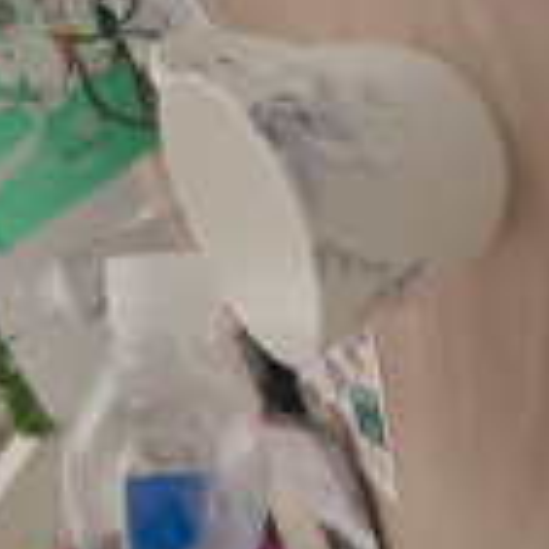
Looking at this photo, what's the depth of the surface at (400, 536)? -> 31 centimetres.
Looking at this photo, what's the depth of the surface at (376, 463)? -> 32 centimetres.
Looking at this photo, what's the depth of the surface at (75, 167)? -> 44 centimetres.
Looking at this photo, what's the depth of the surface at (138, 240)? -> 46 centimetres.
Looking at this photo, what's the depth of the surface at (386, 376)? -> 26 centimetres.
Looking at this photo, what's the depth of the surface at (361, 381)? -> 30 centimetres.
